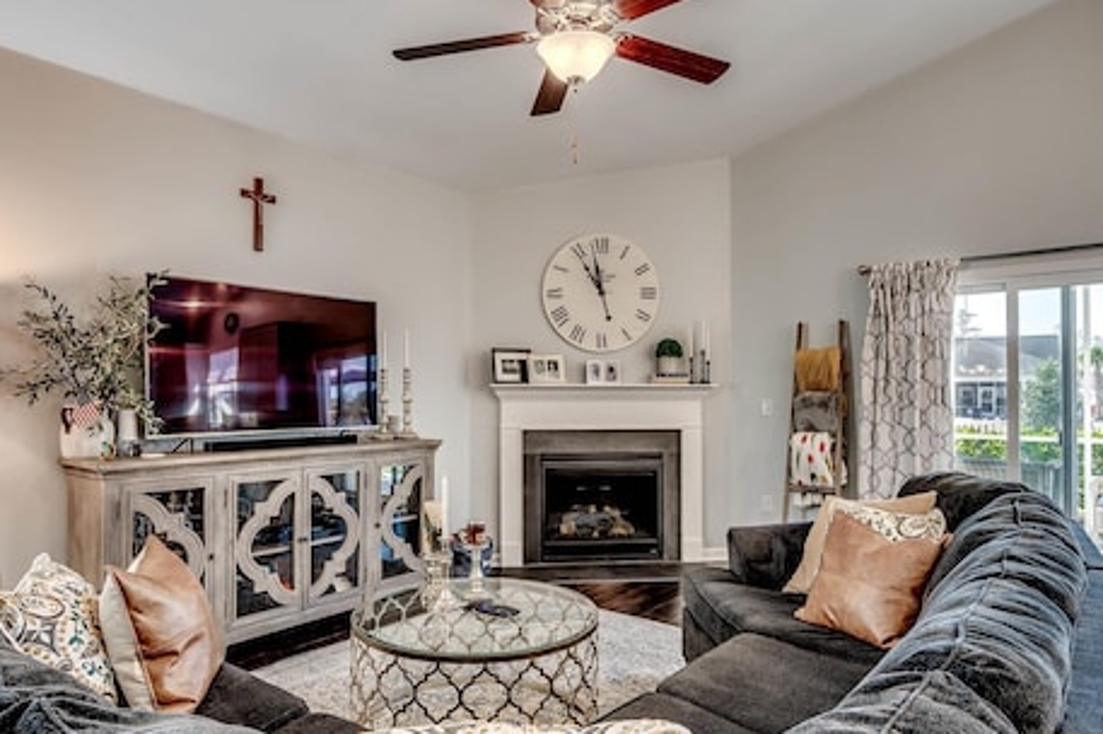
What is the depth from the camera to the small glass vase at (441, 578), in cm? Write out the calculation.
Edges: (432, 551), (444, 614)
True span parallel to the image plane ~ 24.4 cm
Span in pixels = sqrt((444 - 432)**2 + (614 - 551)**2) = 64 px
Focal length ~ 730 px
Distance from the camera = focal length * true span / span in pixels = 730 * 24.4 / 64 = 278.3 cm
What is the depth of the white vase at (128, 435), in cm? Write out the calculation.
Edges: (128, 408), (128, 457)
True span parallel to the image plane ~ 21.7 cm
Span in pixels = 457 - 408 = 49 px
Distance from the camera = focal length * true span / span in pixels = 730 * 21.7 / 49 = 323.3 cm
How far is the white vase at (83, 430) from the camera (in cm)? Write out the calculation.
Edges: (92, 402), (92, 458)
True span parallel to the image plane ~ 24.8 cm
Span in pixels = 458 - 402 = 56 px
Distance from the camera = focal length * true span / span in pixels = 730 * 24.8 / 56 = 323.3 cm
